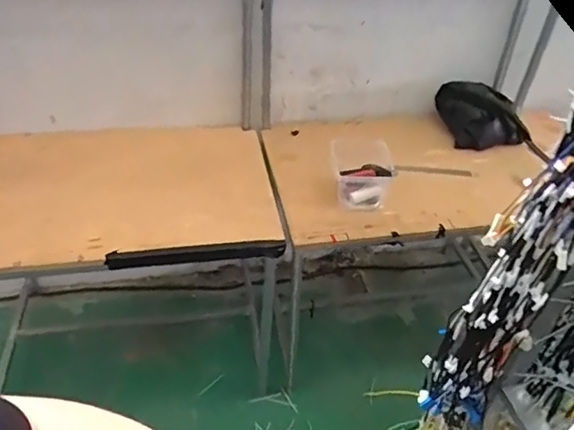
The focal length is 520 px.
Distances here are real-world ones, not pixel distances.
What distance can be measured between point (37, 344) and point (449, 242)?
170.1 centimetres

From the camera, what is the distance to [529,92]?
1.81 meters

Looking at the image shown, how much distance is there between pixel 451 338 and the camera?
100.6cm

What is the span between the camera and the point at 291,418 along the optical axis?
1686 mm

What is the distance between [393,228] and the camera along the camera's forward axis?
4.527 ft

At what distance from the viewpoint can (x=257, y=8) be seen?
1559mm

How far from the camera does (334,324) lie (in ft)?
6.25

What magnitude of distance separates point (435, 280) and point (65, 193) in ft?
4.75

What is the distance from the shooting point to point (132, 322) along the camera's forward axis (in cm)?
176.7

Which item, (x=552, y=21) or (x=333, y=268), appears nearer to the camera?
(x=552, y=21)

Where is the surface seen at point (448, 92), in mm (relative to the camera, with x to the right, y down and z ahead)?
(555, -421, 1775)

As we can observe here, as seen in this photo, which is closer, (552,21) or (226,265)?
(552,21)

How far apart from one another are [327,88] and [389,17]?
1.001 ft

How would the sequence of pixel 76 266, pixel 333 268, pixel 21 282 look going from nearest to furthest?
pixel 76 266 → pixel 21 282 → pixel 333 268

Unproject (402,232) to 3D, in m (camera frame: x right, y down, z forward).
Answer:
(0.311, 0.048, 1.388)

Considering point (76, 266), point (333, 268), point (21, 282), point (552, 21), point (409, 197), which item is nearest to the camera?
point (76, 266)

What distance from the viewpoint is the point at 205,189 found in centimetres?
152.1

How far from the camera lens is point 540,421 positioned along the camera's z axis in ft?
3.36

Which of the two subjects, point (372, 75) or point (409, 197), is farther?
point (372, 75)

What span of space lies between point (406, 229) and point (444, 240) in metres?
0.99

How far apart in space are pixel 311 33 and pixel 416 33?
0.34 m

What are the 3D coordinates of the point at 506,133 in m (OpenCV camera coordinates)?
(0.706, -0.264, 1.669)

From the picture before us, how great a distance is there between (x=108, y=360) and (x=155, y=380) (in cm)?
17.1
